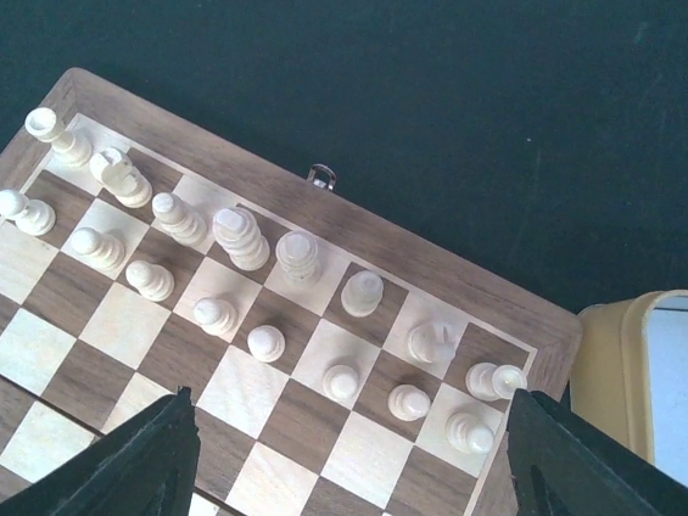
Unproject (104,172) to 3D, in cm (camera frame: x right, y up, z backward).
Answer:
(-9.7, 3.5, -19.1)

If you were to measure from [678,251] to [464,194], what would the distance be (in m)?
0.12

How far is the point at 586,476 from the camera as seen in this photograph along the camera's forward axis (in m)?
0.07

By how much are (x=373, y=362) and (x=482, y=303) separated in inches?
2.28

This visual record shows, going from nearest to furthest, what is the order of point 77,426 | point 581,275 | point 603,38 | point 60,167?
point 77,426
point 60,167
point 581,275
point 603,38

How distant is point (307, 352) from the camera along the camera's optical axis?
0.21 m

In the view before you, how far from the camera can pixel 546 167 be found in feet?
0.87

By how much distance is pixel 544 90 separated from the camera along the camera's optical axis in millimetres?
278

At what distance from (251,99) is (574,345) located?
0.21m

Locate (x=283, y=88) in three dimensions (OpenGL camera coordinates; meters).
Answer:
(-0.035, 0.097, -0.270)

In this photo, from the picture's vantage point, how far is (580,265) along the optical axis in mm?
254

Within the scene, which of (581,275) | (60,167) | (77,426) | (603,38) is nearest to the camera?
(77,426)

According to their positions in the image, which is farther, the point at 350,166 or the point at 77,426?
the point at 350,166

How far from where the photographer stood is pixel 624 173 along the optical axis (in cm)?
26.8

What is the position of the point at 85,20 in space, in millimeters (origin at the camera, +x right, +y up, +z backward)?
(-152, 140, -274)

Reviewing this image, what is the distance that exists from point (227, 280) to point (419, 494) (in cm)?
12.5

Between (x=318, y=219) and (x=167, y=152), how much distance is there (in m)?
0.08

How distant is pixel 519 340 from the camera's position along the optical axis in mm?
219

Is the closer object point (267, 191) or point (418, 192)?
point (267, 191)

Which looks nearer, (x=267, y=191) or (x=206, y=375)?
(x=206, y=375)

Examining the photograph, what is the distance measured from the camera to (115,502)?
64mm

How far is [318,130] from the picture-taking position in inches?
10.42

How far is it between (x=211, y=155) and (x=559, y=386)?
0.20 metres
